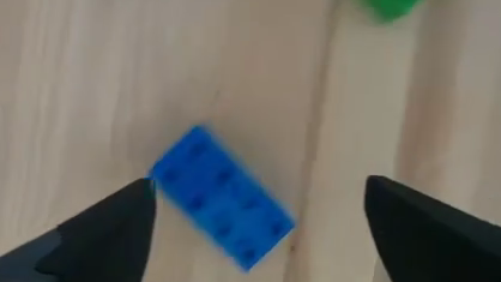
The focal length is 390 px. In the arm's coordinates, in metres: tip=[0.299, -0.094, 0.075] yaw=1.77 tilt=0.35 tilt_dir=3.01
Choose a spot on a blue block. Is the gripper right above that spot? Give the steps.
Blue block: pixel (209, 185)
Spot straight below the gripper: (229, 170)
Gap right in the picture ≈ -0.009 m
Gap up in the picture ≈ -0.006 m
Picture right, in the arm's axes = (cos(yaw), sin(yaw)) = (cos(1.77), sin(1.77)) = (-0.198, 0.980)
Picture up, in the arm's axes = (-sin(yaw), cos(yaw)) = (-0.980, -0.198)
Move = gap right × picture right + gap up × picture up = -0.009 × (-0.198, 0.980) + (-0.006) × (-0.980, -0.198) = (0.008, -0.008) m
New position = tip + move = (0.299, -0.094) + (0.008, -0.008) = (0.307, -0.102) m
Length of the move = √(0.008² + (-0.008)²) = 0.011 m
Lined up (within 0.02 m)? 0.011 < 0.02, so yes
